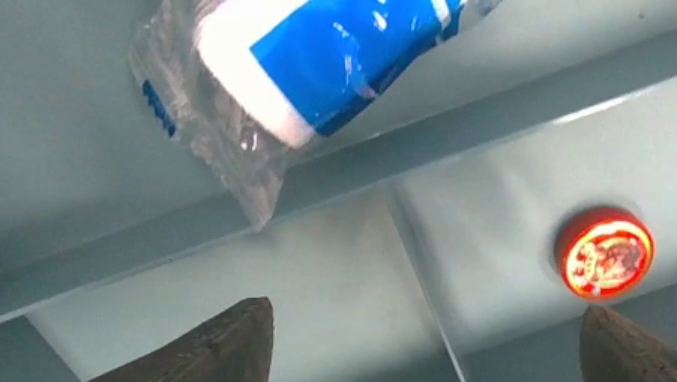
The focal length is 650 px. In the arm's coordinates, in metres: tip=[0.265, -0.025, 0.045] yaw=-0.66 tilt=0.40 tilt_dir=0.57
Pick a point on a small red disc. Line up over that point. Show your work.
Small red disc: at (605, 248)
Where the gripper would land: (411, 267)
Gap right in the image ≈ 0.051 m
Gap up in the image ≈ 0.004 m
Image right, in the arm's axes = (cos(yaw), sin(yaw)) = (cos(-0.66), sin(-0.66)) = (0.790, -0.613)
Image up, in the arm's axes = (-sin(yaw), cos(yaw)) = (0.613, 0.790)
Move = gap right * image right + gap up * image up = 0.051 * (0.790, -0.613) + 0.004 * (0.613, 0.790) = (0.043, -0.028) m
New position = tip + move = (0.265, -0.025) + (0.043, -0.028) = (0.308, -0.053) m
Distance to move = sqrt(0.043^2 + (-0.028)^2) = 0.051 m
Already lined up (within 0.02 m)? 0.051 >= 0.02, so no
